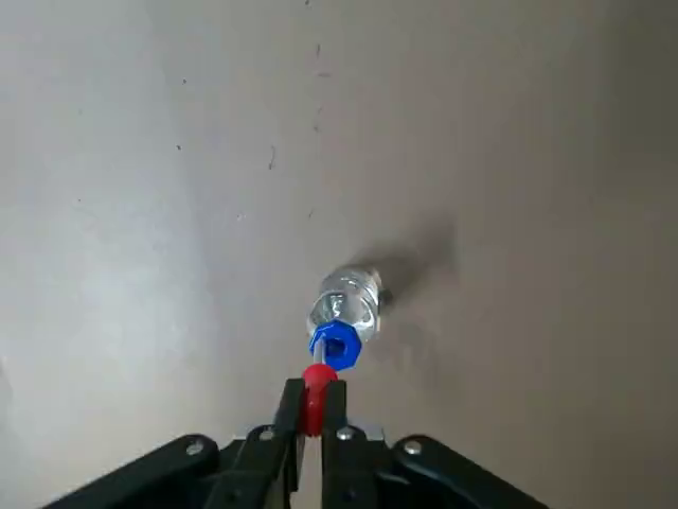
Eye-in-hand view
Depth of the red rubber bulb seen at 314,380 from the viewer?
1. 95 mm
2. 158 mm

2

Depth of pixel 327,421 from the viewer?
1. 118 mm
2. 222 mm

1

Depth of pixel 377,196 from the viewer?
1. 196 mm
2. 108 mm
3. 356 mm

3

Depth of pixel 512,406 from the viewer?
1. 1132 mm
2. 671 mm
3. 398 mm

3

Depth of pixel 120,461 from the viewer?
1. 225 mm
2. 468 mm
3. 52 mm
4. 108 mm

2

Depth of pixel 16,419 from the viewer?
1. 225 mm
2. 466 mm

2

